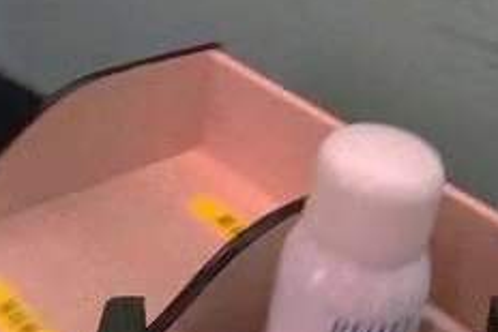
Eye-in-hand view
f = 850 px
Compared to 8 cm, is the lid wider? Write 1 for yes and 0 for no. 0
